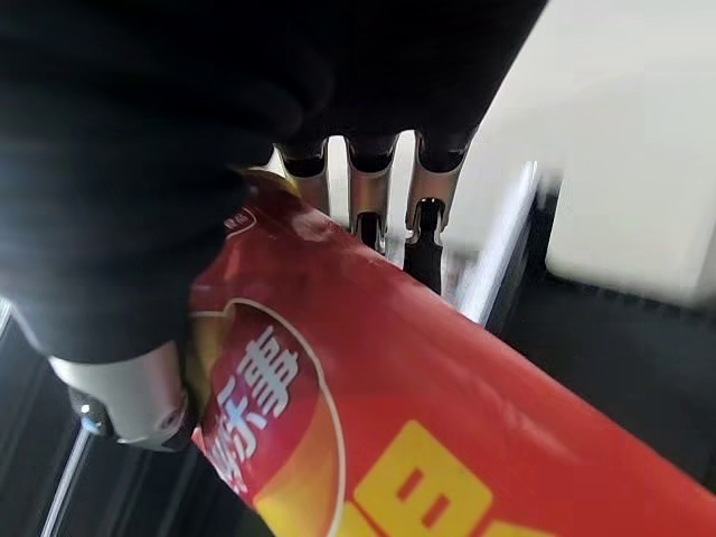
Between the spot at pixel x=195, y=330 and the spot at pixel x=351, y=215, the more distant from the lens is the spot at pixel x=351, y=215.
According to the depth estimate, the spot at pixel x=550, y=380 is 0.07 metres from the camera.
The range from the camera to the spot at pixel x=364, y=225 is 0.16 metres.
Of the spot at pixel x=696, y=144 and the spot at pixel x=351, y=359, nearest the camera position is the spot at pixel x=351, y=359.
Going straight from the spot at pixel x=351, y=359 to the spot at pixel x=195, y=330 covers 0.04 metres.
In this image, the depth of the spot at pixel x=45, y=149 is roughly 0.04 metres.
